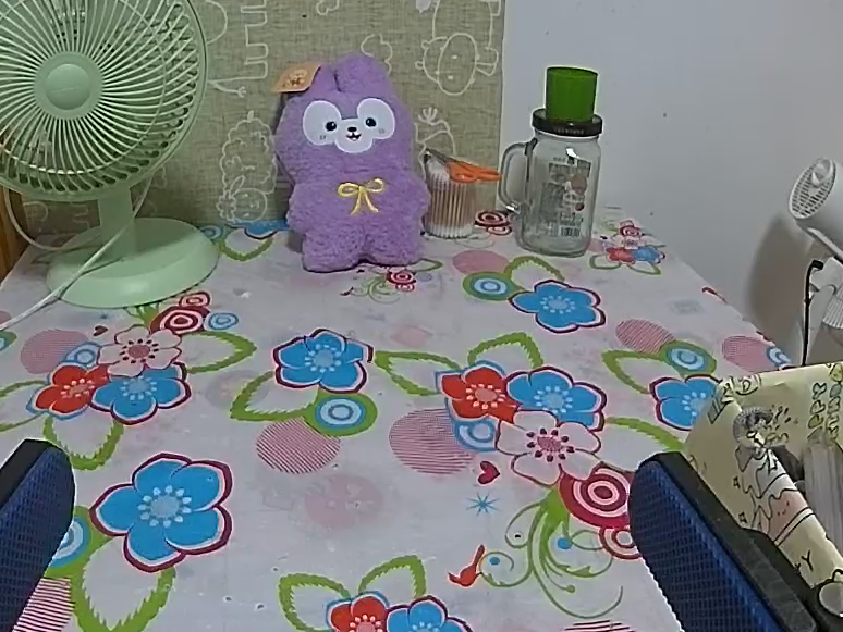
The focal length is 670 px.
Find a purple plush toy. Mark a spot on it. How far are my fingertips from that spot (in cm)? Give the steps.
Where the fingertips would meet: pixel (345, 430), depth: about 13.1 cm
Purple plush toy: pixel (342, 140), depth: about 63.1 cm
Forward = object depth - fingertip depth = 63.1 - 13.1 = 50.0 cm
Right of the fingertips: about -0.4 cm
Down from the fingertips: about -14.4 cm
Total distance = sqrt(forward^2 + right^2 + down^2) = sqrt(50.0^2 + (-0.4)^2 + (-14.4)^2) = 52.0 cm
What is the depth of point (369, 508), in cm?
36.3
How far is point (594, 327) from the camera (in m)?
0.534
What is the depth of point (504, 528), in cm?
34.5
